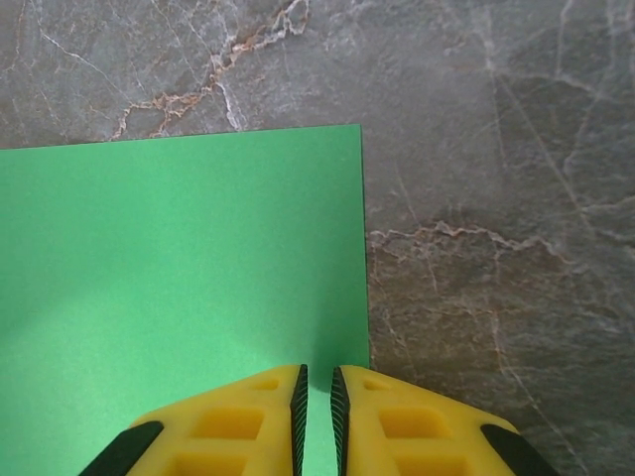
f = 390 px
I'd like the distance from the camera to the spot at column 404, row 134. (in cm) Depth: 6.9cm.
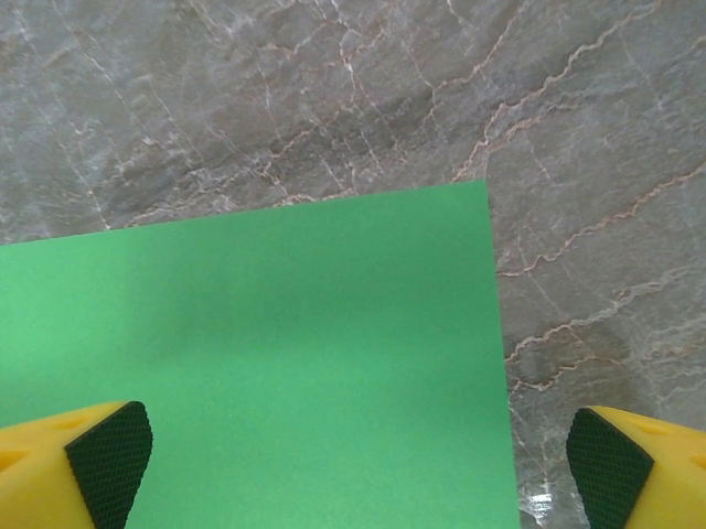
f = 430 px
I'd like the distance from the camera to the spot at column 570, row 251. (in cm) Depth: 10.0cm.
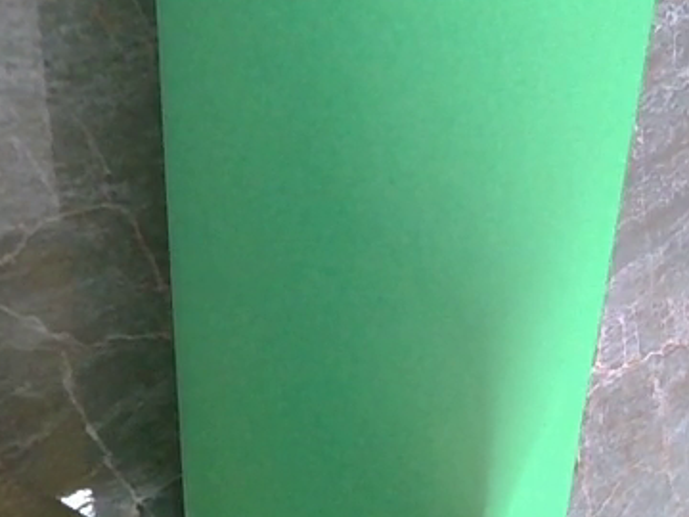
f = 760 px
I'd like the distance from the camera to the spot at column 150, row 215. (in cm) Depth: 8.2cm.
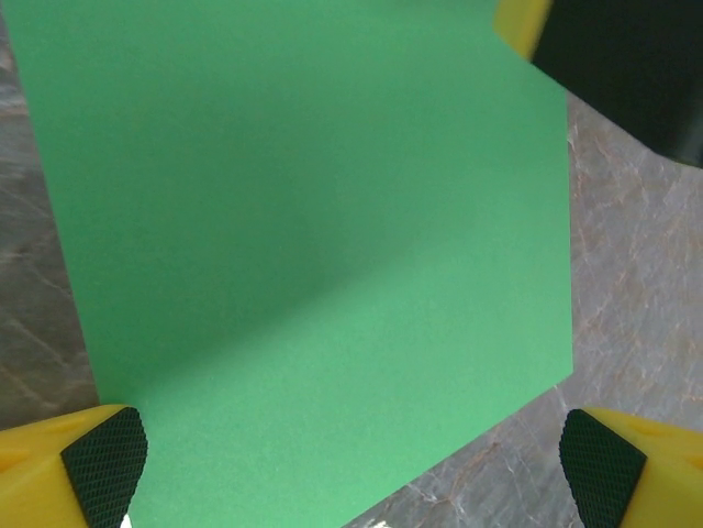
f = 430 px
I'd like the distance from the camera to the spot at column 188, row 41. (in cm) Depth: 9.4cm.
